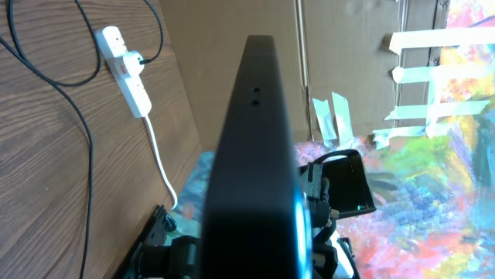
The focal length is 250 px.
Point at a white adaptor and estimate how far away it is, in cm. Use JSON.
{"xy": [122, 59], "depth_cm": 52.4}
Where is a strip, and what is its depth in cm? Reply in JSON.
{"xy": [480, 35], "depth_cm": 76.1}
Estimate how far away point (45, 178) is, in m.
0.382
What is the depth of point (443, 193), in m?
1.039
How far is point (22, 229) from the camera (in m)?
0.344
